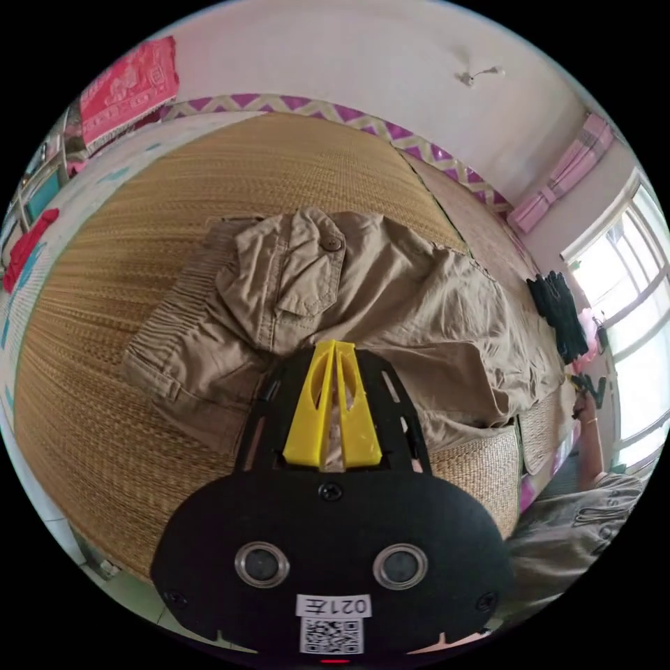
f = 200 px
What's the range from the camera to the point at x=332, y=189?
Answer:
48.8 cm
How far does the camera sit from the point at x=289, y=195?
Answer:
41.7 cm
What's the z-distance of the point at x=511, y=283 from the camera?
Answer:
71.1 cm
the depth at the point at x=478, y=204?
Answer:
144.3 cm
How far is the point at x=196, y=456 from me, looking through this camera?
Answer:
18.1 cm
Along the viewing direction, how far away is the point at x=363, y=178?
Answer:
60.2 cm
